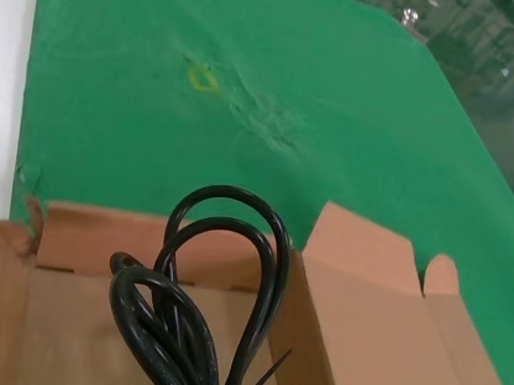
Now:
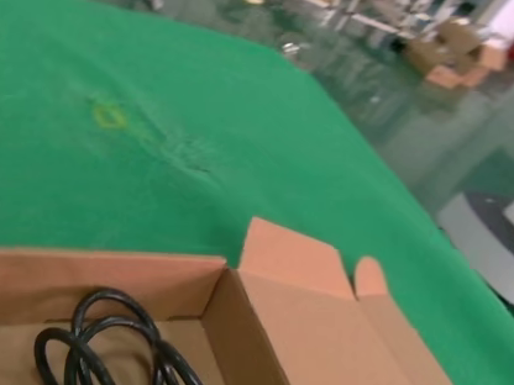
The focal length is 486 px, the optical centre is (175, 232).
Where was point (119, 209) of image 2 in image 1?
[199, 174]
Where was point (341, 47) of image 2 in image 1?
[478, 7]
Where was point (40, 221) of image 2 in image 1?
[124, 178]
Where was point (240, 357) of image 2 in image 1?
[290, 335]
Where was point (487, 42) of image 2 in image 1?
out of view
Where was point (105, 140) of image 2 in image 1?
[196, 102]
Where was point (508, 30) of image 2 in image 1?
out of view
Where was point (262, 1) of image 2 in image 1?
out of view
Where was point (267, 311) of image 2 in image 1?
[324, 298]
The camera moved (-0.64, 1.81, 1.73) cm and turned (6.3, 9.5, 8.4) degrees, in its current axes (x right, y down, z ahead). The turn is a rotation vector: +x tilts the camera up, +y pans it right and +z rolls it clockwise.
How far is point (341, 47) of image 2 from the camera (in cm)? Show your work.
In image 1: (478, 7)
Lens distortion: too large to triangulate
Estimated depth ≈ 398.2 cm
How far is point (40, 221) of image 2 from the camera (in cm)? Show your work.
In image 1: (124, 178)
Lens distortion: small
Without the rotation = (124, 178) rotated by (-6.3, -9.5, -8.4) degrees = (37, 245)
Parallax in y = 245 - 221 = 24 px
Pixels from centre = 245 - 232 = 13 px
Depth = (focal length * move down - pixels from centre * move ahead) / parallax = (486 * 1.81 - 13 * 1.73) / 24 = (879.66 - 22.49) / 24 = 857.17 / 24 = 35.7 cm
